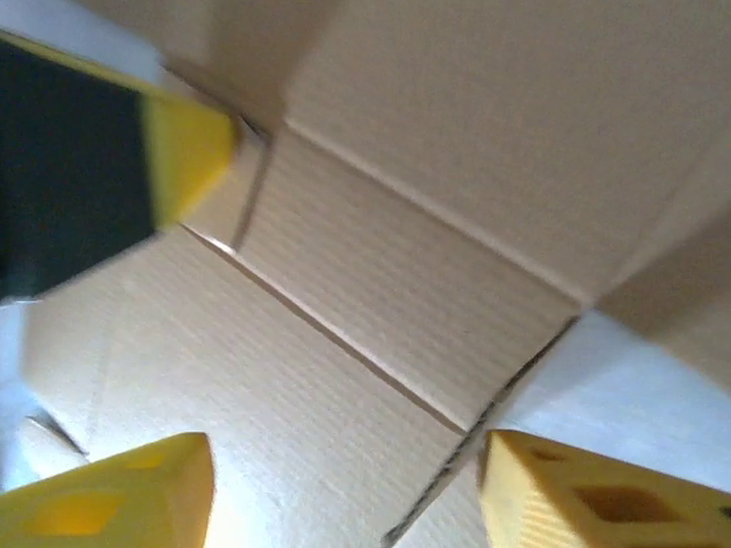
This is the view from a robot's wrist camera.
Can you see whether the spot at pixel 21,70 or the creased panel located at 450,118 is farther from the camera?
creased panel located at 450,118
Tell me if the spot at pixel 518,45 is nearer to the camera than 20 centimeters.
Yes
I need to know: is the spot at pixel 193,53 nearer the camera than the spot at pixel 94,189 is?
No
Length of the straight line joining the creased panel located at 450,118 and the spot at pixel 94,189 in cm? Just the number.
9
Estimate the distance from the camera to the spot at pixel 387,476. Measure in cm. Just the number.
16
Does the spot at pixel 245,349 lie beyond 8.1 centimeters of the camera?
Yes
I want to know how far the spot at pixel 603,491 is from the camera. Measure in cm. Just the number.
7
